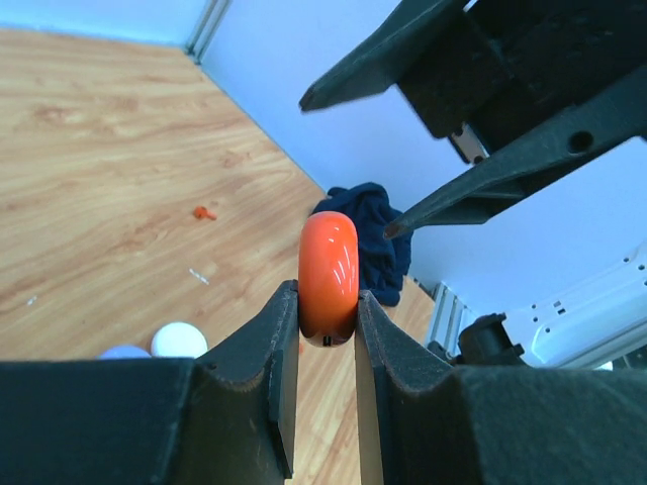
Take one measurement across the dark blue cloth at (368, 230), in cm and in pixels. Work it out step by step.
True size ≈ 19.0 cm
Endpoints: (342, 188), (401, 284)
Size in pixels = √((401 − 342)² + (284 − 188)²) = 113 px
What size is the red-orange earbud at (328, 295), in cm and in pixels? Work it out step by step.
True size ≈ 4.5 cm
Endpoints: (328, 211), (328, 346)
Size in pixels = 346 − 211 = 135 px
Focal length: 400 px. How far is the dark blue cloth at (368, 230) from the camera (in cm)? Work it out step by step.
Distance from the camera = focal length × true size ÷ size in pixels = 400 × 19.0 ÷ 113 = 67.3 cm
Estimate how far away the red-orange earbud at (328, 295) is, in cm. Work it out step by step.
Distance from the camera = focal length × true size ÷ size in pixels = 400 × 4.5 ÷ 135 = 13.3 cm
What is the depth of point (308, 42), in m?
0.767
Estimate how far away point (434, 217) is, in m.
0.168
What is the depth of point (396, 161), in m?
0.787
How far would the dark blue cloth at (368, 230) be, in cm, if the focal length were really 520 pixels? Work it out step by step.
Distance from the camera = focal length × true size ÷ size in pixels = 520 × 19.0 ÷ 113 = 87.4 cm
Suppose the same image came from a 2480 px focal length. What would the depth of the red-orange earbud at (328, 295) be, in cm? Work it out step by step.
Distance from the camera = focal length × true size ÷ size in pixels = 2480 × 4.5 ÷ 135 = 82.7 cm
